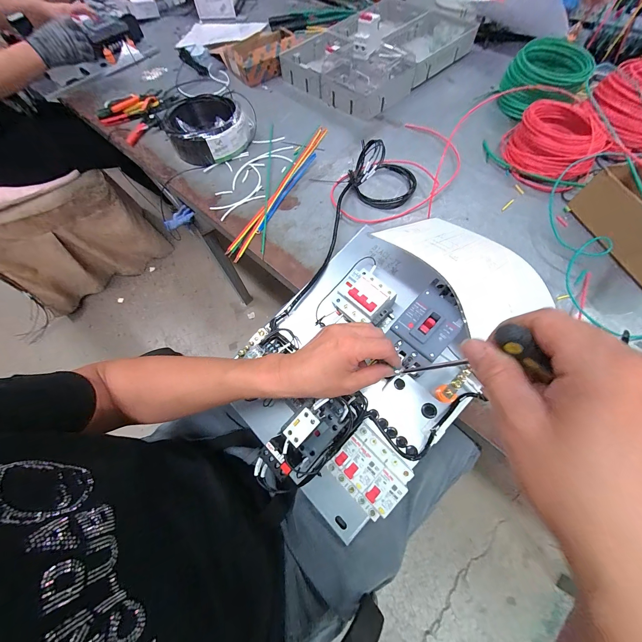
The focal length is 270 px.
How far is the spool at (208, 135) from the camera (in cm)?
69.4
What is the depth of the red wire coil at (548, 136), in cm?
61.0
